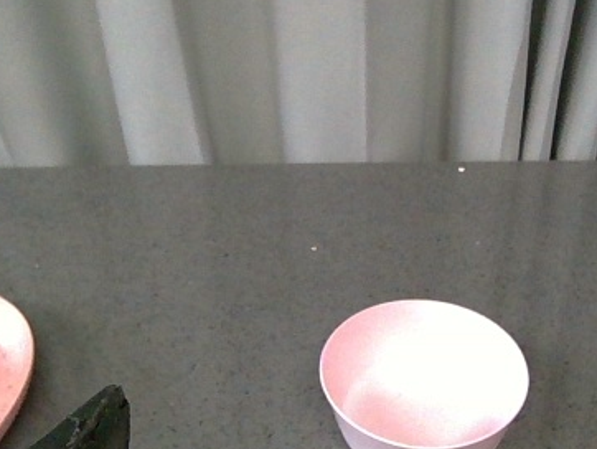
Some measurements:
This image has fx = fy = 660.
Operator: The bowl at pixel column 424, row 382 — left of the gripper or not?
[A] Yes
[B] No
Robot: B
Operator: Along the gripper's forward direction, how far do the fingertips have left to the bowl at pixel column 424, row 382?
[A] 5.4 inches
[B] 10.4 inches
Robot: B
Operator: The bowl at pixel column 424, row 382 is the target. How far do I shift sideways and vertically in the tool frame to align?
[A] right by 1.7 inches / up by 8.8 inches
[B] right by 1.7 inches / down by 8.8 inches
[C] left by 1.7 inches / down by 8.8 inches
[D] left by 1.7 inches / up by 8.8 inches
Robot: B
